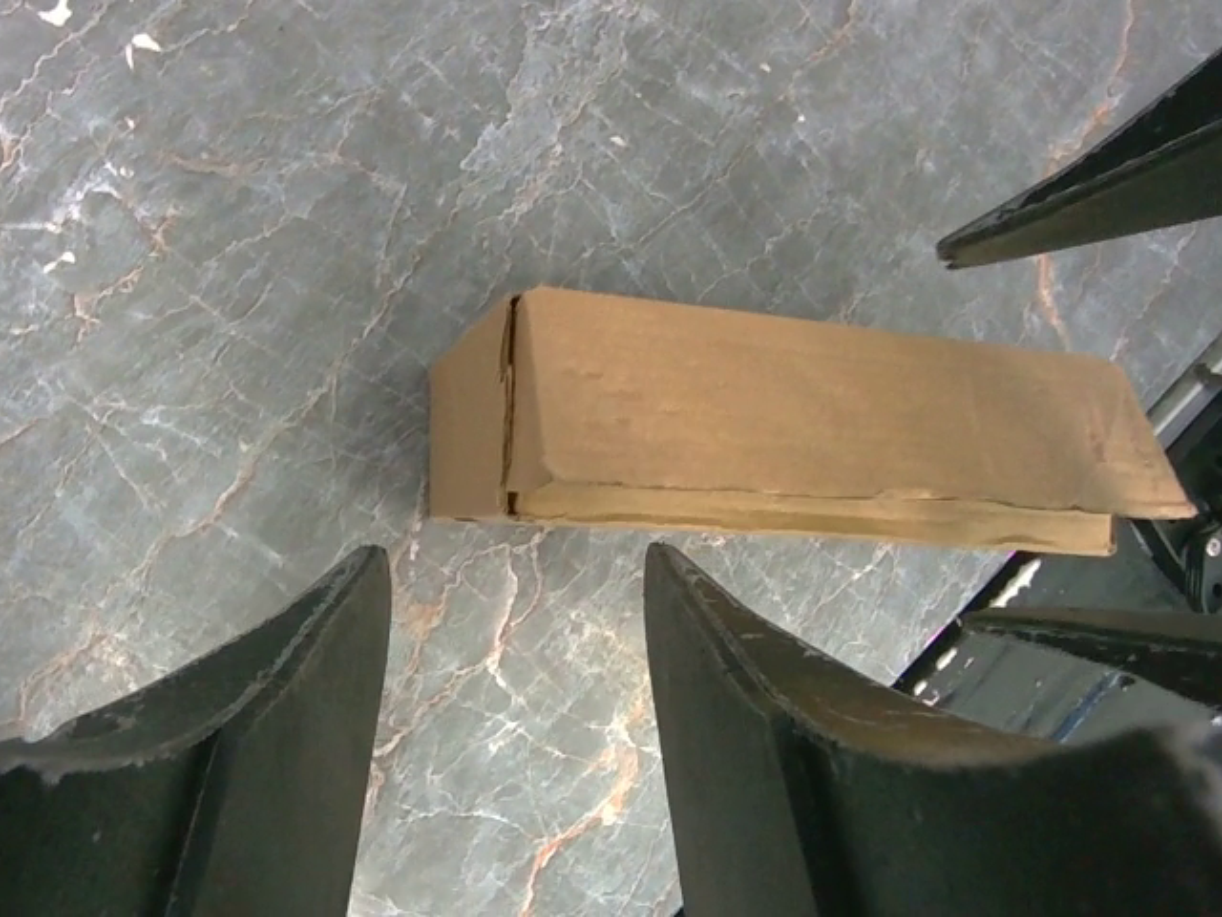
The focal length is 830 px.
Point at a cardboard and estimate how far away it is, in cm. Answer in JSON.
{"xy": [638, 411], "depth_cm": 17.3}
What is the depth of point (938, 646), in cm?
32.0
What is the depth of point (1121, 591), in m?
0.349
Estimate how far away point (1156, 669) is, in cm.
15.6
